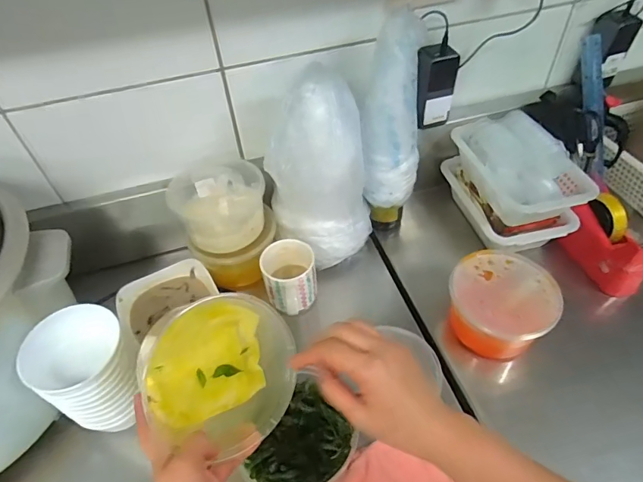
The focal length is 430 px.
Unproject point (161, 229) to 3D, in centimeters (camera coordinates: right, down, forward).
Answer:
(-37.1, -2.7, 99.8)

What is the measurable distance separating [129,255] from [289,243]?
1.585 feet

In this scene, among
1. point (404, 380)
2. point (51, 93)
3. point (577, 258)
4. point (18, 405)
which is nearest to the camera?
point (404, 380)

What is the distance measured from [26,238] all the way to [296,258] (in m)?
0.35

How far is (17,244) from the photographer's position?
1.615ft

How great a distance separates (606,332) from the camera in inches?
27.50

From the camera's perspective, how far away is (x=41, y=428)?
1.857 ft

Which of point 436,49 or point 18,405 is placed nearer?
point 18,405

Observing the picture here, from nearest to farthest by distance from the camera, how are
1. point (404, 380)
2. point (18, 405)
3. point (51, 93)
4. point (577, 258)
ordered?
point (404, 380) → point (18, 405) → point (51, 93) → point (577, 258)

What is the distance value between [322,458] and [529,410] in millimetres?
303

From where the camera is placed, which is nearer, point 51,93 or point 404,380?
point 404,380

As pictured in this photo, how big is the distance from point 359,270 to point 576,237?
370mm

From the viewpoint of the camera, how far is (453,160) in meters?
0.81

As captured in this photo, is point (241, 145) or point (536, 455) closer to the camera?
point (536, 455)

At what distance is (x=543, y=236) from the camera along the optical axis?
2.252ft

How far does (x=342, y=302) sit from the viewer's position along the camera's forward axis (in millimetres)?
790

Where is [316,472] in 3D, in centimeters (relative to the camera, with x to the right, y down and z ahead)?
(-0.5, 24.9, 46.2)

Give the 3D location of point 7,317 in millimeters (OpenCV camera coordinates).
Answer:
(-368, 89, 503)

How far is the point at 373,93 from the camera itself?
619 mm

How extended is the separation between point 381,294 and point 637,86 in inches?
26.94

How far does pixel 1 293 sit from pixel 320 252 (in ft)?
1.36

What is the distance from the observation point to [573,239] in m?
0.72

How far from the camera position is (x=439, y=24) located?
653mm
